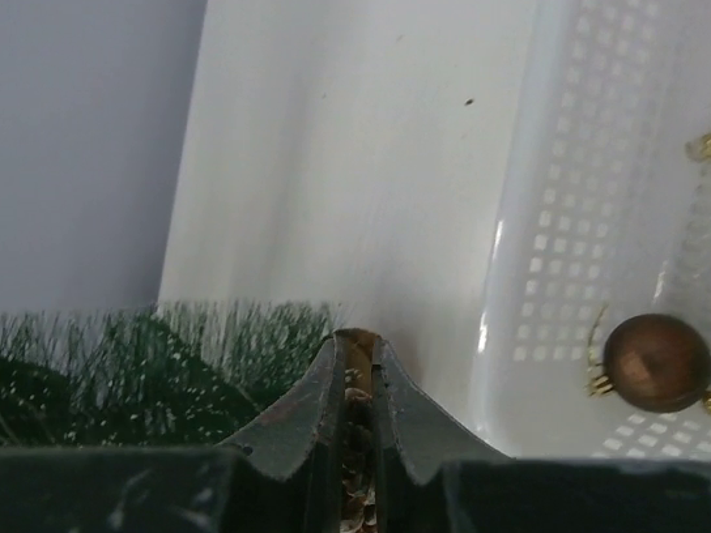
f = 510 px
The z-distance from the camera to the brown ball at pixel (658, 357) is 227 mm.
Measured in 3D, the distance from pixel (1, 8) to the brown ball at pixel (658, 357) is 735 mm.
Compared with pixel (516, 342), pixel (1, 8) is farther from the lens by 362 mm.
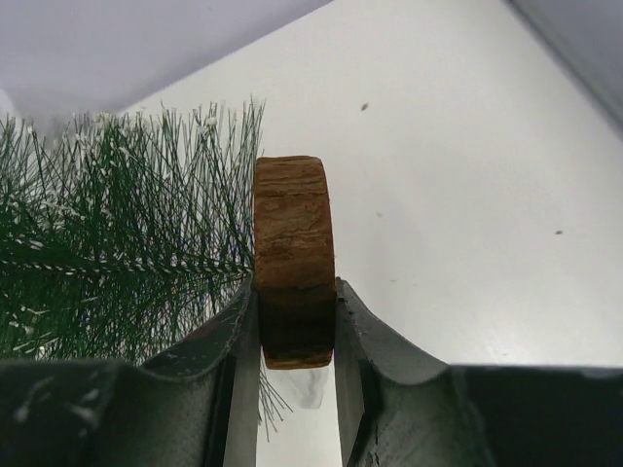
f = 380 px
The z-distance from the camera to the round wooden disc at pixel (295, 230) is 127 mm.
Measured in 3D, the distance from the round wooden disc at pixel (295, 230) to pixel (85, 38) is 455 mm.
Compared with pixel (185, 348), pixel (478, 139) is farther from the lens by 314 mm.
